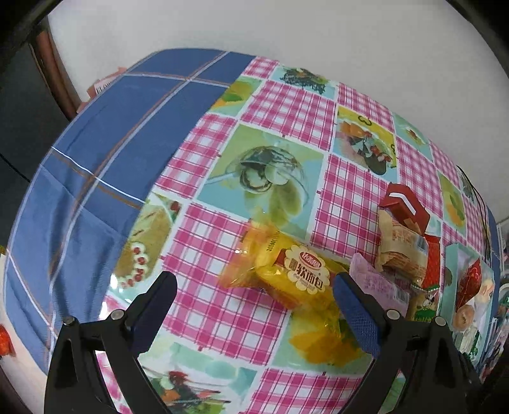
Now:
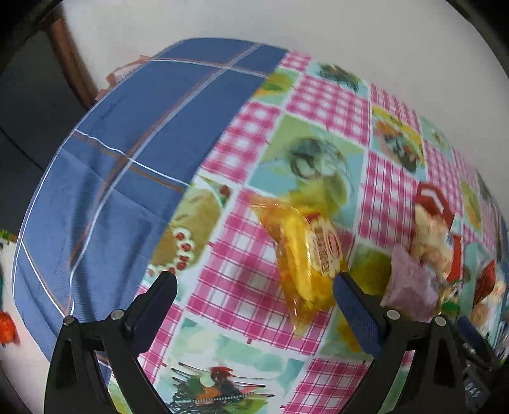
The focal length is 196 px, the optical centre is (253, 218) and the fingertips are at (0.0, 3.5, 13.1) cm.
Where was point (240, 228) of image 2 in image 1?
[188, 242]
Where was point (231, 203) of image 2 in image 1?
[180, 218]
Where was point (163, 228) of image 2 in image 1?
[123, 243]
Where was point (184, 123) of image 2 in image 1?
[144, 140]
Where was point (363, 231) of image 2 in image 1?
[317, 241]
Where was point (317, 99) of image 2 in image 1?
[276, 105]
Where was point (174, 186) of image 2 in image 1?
[132, 203]
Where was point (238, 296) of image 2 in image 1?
[187, 307]
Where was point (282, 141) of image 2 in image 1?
[234, 152]
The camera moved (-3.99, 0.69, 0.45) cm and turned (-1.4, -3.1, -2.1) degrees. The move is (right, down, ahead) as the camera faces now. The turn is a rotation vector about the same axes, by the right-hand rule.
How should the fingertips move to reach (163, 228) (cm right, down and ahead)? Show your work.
Match in image 1: (123, 243)
Lens distortion: too large to triangulate
Estimated depth ≈ 16.8 cm
Right of the camera ≈ -8.3 cm
Down from the camera ≈ 0.9 cm
Offset = (right, down, depth) - fingertips = (-8.3, 0.9, 16.8) - (0.0, 3.5, 13.1) = (-8.3, -2.6, 3.7) cm
Between the fingers? no
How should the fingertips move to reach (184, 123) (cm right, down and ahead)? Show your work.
Match in image 1: (144, 140)
Lens distortion: too large to triangulate
Estimated depth ≈ 21.0 cm
Right of the camera ≈ -8.6 cm
Down from the camera ≈ -11.7 cm
Offset = (right, down, depth) - fingertips = (-8.6, -11.7, 21.0) - (0.0, 3.5, 13.1) = (-8.6, -15.2, 7.9) cm
Between the fingers? no
